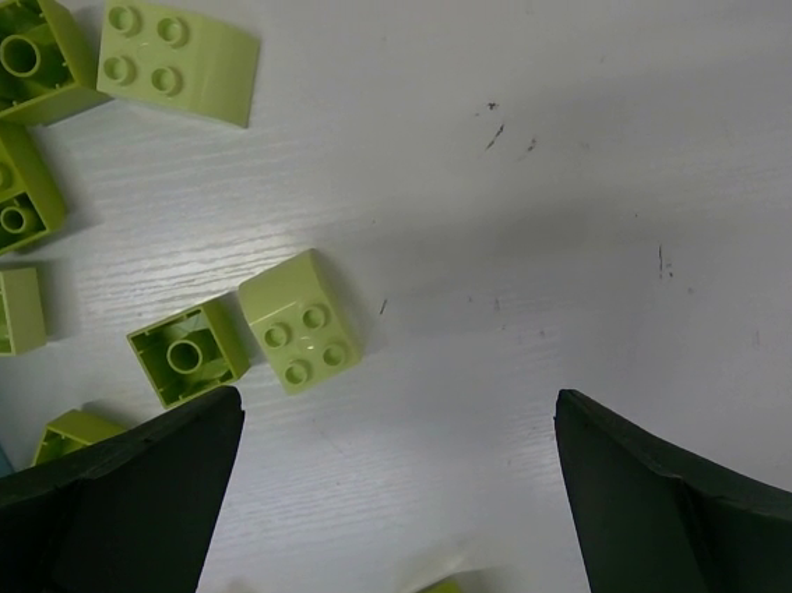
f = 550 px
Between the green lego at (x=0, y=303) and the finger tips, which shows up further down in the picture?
the finger tips
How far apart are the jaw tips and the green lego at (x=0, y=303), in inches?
6.3 in
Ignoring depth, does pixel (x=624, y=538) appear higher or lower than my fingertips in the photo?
lower
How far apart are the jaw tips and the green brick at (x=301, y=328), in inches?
2.8 in
